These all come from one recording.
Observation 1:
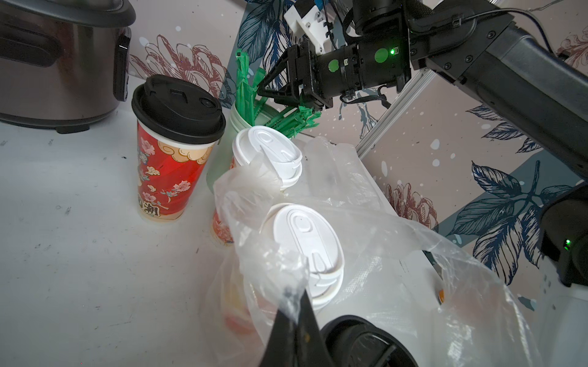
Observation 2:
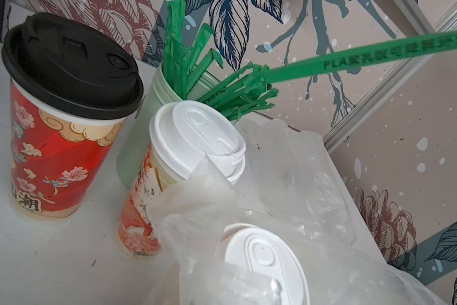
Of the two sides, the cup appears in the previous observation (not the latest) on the left.
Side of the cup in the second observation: left.
